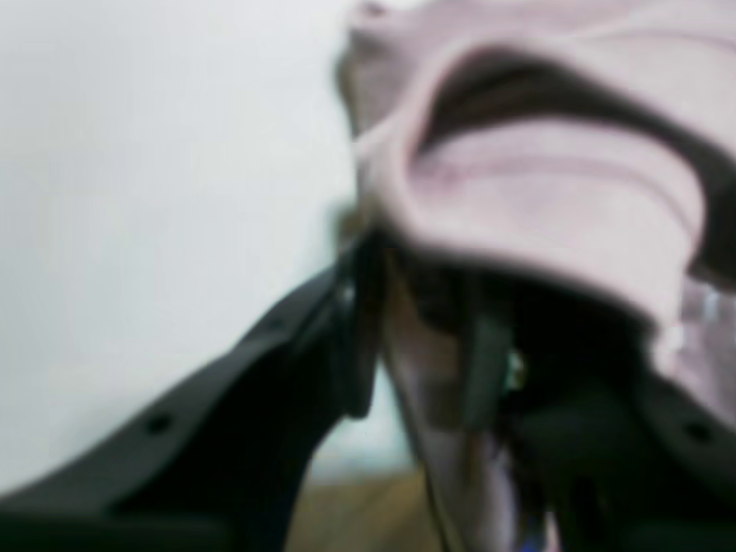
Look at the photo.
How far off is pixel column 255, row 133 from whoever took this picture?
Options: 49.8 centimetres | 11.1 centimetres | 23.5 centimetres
11.1 centimetres
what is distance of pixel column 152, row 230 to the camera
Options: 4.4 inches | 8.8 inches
4.4 inches
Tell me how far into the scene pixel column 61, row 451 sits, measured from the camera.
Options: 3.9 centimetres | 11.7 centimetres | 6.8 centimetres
11.7 centimetres
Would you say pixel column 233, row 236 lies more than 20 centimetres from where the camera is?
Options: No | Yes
No
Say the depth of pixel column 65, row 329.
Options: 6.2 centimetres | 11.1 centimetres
11.1 centimetres
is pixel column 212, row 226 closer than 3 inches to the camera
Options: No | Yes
No
